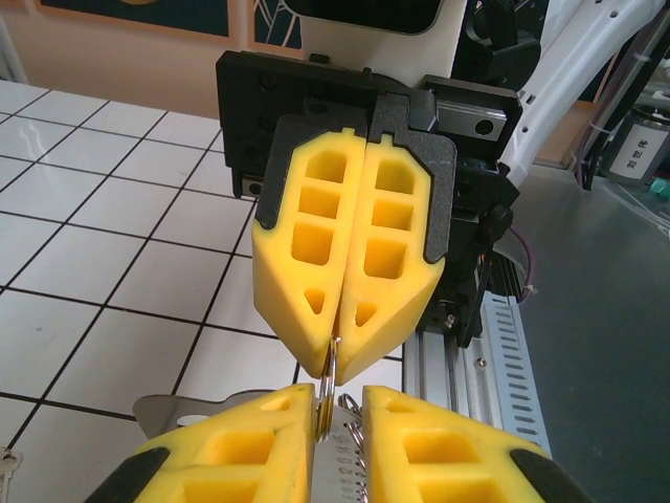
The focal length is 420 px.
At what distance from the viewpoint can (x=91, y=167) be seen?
0.56 meters

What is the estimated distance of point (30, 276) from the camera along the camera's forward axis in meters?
0.42

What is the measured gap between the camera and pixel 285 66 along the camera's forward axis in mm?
130

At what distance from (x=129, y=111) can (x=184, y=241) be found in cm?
32.7

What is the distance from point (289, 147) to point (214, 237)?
1.303 feet

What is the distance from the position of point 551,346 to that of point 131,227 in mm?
490

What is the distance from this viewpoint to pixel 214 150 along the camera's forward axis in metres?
0.62

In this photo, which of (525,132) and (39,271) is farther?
(39,271)

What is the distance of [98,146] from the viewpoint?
59.2 centimetres

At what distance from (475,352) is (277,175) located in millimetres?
369

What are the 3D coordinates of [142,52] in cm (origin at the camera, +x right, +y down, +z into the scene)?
(-32.1, -33.9, 69.2)

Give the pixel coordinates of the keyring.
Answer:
[328, 386]

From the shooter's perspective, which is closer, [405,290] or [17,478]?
[405,290]

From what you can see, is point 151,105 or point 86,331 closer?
point 86,331

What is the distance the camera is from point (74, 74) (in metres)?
0.73

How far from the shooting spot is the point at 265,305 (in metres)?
0.11

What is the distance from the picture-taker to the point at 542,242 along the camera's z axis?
0.56m

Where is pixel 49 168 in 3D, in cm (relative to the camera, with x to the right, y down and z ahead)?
(-37.6, -11.4, 54.4)
